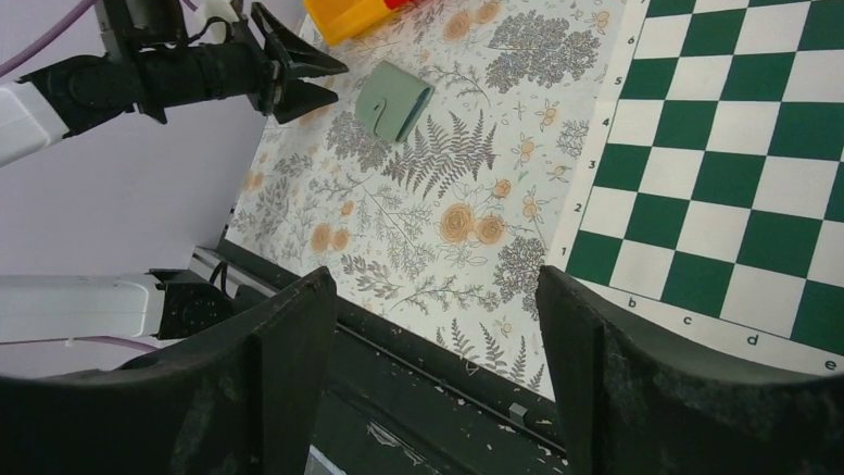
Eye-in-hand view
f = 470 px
Where's the floral cloth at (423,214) relative to the claw, left or right?
Answer:
left
What's the along-axis gap between the gripper tips and the floral cloth?
Answer:
0.236 m
